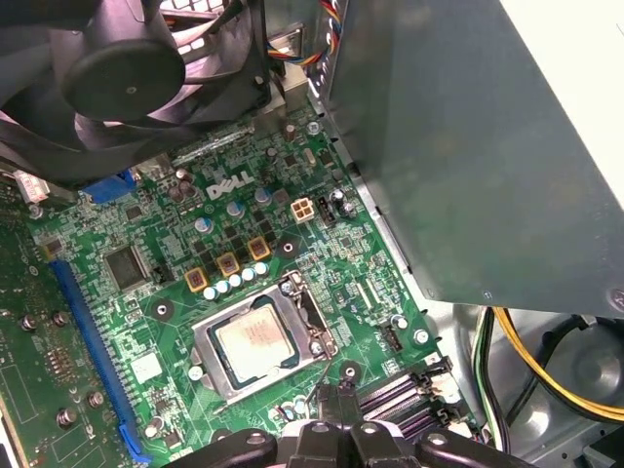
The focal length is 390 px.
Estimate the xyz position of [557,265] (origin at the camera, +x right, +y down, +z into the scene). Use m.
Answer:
(0.067, 0.007, 0.104)

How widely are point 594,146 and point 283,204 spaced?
15.7 centimetres

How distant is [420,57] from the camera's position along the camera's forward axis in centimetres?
11.9

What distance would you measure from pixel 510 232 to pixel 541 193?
0.88 inches

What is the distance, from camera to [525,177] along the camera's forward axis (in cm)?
10.0

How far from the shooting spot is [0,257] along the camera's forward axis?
0.527 ft

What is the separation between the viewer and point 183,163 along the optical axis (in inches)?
8.51

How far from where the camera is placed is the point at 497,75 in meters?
0.093

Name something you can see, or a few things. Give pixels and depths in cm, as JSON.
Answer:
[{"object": "black fan", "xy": [128, 68], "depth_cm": 11.2}, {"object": "large grey power supply box", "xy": [468, 146], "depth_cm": 11.7}, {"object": "cpu", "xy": [255, 341], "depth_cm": 20.0}, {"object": "green motherboard", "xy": [157, 293], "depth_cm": 20.7}]

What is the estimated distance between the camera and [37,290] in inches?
6.82

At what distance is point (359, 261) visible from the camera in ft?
0.705

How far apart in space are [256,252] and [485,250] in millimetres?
115

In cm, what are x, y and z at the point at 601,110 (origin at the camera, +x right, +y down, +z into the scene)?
(6.1, -2.7, 8.0)

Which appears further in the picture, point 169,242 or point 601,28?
point 169,242

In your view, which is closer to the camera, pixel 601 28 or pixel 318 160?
pixel 601 28

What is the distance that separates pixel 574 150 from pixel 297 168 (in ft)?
0.503

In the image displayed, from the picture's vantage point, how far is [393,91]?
0.145 metres

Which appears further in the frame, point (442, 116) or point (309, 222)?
point (309, 222)
